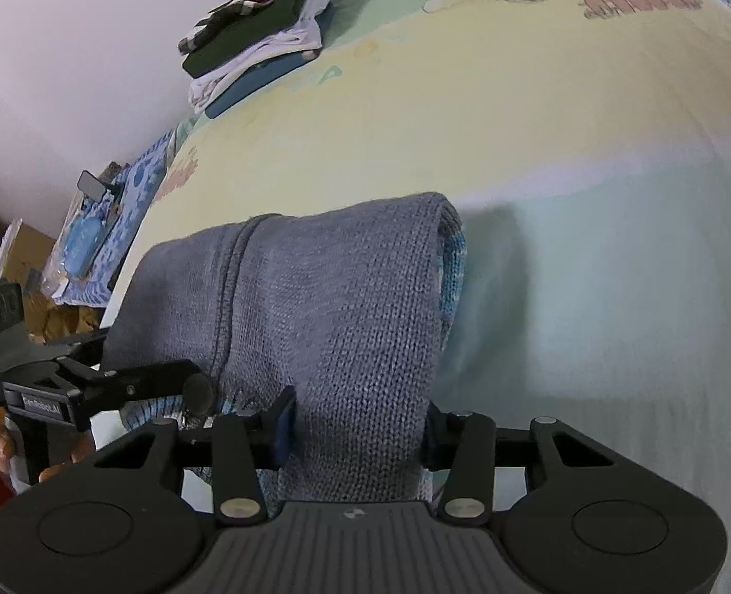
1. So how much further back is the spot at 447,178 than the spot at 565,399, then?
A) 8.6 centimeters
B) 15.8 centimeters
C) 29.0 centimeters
A
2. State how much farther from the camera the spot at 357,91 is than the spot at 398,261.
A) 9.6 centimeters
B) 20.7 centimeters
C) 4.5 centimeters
B
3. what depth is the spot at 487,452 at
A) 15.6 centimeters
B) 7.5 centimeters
B
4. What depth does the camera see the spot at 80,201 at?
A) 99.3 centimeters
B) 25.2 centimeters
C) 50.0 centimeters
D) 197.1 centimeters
A
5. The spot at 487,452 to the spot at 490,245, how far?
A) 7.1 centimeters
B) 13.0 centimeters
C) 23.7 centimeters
B
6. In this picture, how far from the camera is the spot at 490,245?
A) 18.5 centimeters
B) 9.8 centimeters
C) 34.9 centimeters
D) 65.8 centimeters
A
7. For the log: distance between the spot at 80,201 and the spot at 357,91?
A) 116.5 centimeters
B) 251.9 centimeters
A
